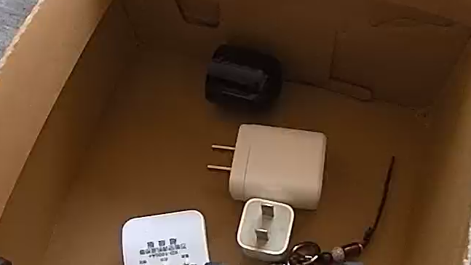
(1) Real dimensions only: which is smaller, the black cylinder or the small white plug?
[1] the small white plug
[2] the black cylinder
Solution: [1]
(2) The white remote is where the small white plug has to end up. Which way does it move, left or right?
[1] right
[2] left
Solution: [2]
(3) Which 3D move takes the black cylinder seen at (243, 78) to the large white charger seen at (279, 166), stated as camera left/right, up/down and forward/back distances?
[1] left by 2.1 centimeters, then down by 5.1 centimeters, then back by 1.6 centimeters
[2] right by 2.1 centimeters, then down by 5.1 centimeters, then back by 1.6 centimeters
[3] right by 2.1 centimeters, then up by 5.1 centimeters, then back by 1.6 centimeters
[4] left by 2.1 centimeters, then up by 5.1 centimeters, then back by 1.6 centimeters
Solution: [2]
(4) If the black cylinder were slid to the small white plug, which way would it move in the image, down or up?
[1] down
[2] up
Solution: [1]
